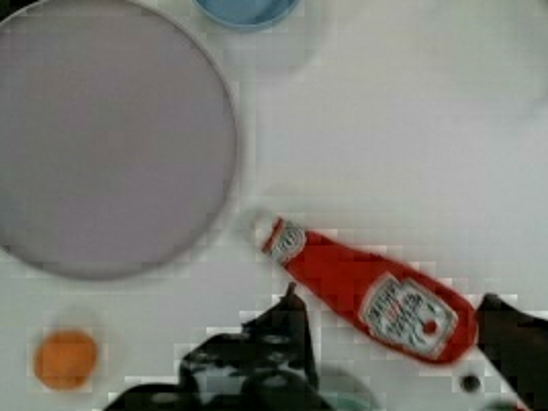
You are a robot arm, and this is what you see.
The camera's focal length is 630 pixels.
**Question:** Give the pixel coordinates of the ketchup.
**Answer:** (373, 299)

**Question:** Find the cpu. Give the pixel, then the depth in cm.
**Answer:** No cpu in this image

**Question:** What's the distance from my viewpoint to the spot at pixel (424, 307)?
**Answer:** About 50.0 cm

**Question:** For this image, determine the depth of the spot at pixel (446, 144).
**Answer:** About 56.7 cm

